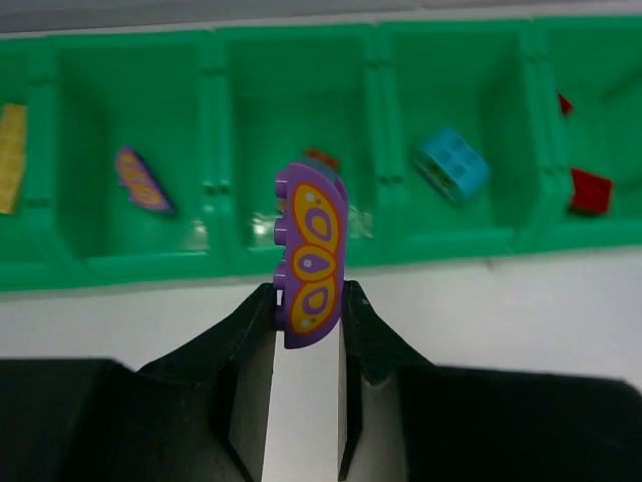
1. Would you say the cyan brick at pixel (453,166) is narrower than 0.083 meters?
yes
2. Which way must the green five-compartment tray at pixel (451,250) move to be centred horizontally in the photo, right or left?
left
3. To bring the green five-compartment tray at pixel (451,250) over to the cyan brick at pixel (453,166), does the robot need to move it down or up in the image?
up
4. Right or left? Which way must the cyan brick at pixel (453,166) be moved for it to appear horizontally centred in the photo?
left
